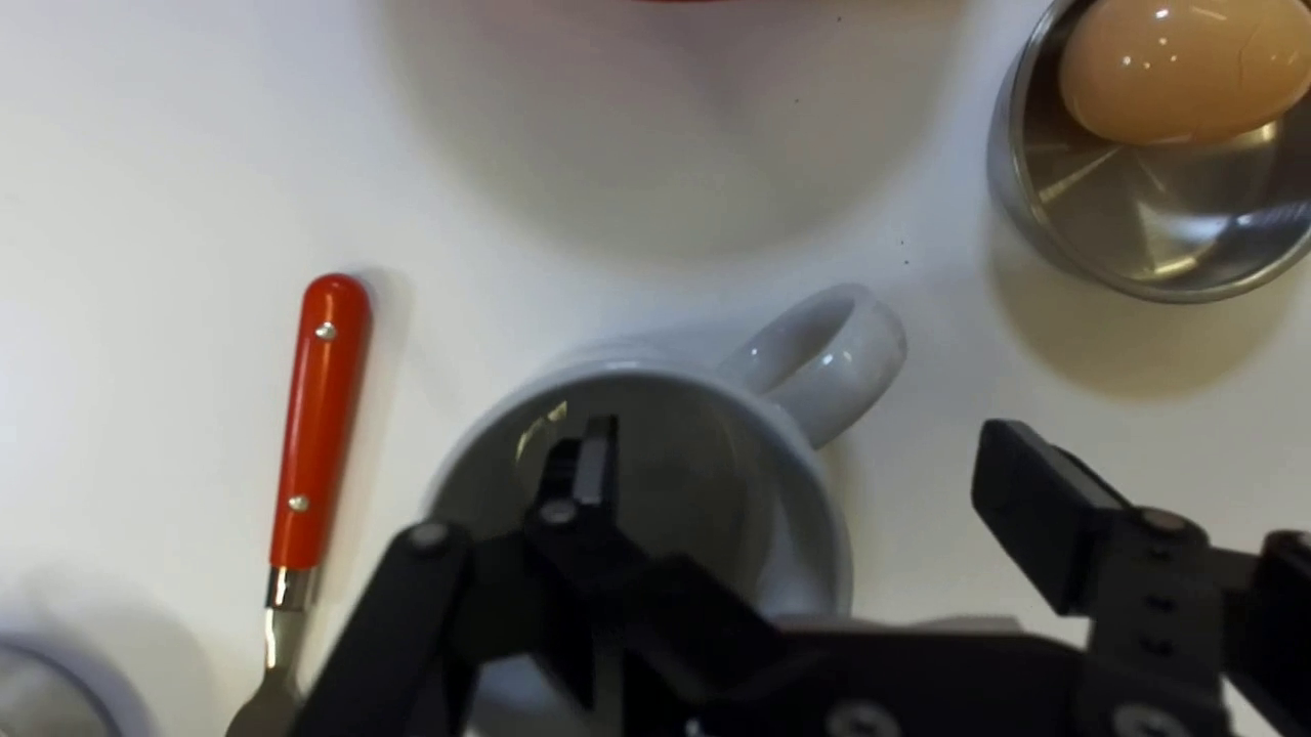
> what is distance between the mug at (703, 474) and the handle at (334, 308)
11.6 centimeters.
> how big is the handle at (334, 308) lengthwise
9.0 centimeters.
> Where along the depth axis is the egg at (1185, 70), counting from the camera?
18.5 centimeters.
